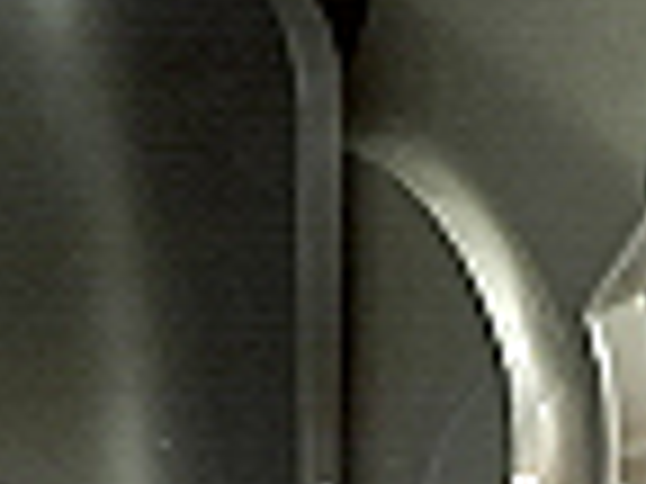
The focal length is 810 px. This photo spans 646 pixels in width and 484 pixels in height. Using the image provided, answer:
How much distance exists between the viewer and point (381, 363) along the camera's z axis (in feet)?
0.571

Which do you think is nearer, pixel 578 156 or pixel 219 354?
pixel 578 156

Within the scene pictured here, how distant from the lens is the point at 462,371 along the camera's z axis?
0.154 metres

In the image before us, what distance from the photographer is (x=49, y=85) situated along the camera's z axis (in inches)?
6.57

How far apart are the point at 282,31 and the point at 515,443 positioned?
3.47 inches

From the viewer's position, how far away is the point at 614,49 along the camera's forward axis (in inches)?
4.97

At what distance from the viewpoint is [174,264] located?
0.582 feet

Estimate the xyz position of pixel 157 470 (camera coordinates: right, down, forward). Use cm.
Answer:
(-4.0, 5.5, 19.4)

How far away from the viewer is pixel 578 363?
13.9cm

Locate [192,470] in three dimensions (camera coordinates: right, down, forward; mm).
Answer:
(-31, 55, 194)

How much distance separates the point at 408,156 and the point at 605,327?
49 millimetres

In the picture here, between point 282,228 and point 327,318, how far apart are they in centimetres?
2.2

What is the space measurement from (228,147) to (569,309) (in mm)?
74

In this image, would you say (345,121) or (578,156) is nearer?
(578,156)

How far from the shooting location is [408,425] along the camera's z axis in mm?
171

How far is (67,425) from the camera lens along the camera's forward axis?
0.182 m

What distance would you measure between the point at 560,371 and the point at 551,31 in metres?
0.059

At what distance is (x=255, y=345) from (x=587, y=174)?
80 mm

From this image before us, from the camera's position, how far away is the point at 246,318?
17.5cm

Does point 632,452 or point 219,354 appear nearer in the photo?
point 632,452

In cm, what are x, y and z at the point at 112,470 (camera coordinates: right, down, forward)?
(-5.0, 5.4, 19.0)
